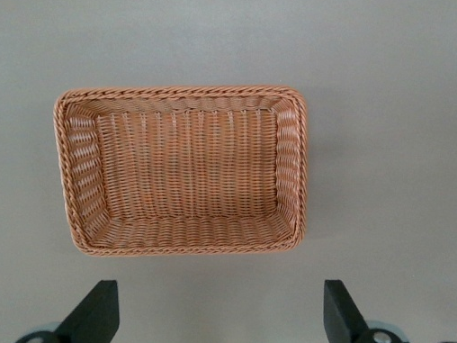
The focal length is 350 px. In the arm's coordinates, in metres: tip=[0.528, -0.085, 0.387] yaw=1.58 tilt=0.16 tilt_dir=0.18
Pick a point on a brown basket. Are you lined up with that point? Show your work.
Brown basket: pixel (174, 170)
Where the gripper would land: (229, 135)
Error right in the image ≈ -0.088 m
Error up in the image ≈ -0.051 m
Image right, in the arm's axes = (cos(yaw), sin(yaw)) = (cos(1.58), sin(1.58)) = (-0.009, 1.000)
Image up, in the arm's axes = (-sin(yaw), cos(yaw)) = (-1.000, -0.009)
Move = error right × image right + error up × image up = -0.088 × (-0.009, 1.000) + (-0.051) × (-1.000, -0.009) = (0.052, -0.088) m
Target = tip + move = (0.528, -0.085) + (0.052, -0.088) = (0.580, -0.173) m
Length of the move = √(0.052² + (-0.088)²) = 0.102 m
Lined up (within 0.02 m)? 0.102 ≥ 0.02, so no
